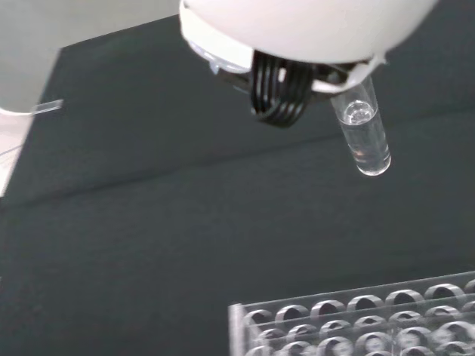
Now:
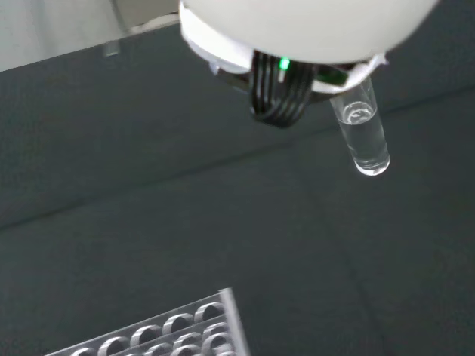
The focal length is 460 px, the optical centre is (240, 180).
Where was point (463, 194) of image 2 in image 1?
out of view
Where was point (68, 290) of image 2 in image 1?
[368, 217]
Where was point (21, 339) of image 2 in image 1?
[323, 260]
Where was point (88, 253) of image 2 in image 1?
[386, 182]
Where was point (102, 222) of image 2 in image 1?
[397, 151]
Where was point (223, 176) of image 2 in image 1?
out of view
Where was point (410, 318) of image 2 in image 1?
out of view
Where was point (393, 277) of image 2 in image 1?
out of view
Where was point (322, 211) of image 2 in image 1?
out of view
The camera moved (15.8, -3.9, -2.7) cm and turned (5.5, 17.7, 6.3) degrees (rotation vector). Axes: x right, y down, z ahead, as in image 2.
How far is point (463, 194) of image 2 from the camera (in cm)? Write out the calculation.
Same point in image 1: out of view, so can't triangulate
Depth ≈ 47.2 cm
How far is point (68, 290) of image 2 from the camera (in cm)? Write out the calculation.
Same point in image 1: (368, 217)
Lens distortion: small
With the camera's turn undone = (368, 217) rotated by (-5.5, -17.7, -6.3) degrees = (229, 254)
Parallax in x = 229 − 68 = 161 px
Pixels from centre = 229 − 240 = -11 px
Depth = (focal length × move right − pixels from centre × move ahead) / parallax = (460 × 15.8 − (-11) × (-2.7)) / 161 = (7268 − 29.7) / 161 = 7238.3 / 161 = 45.0 cm
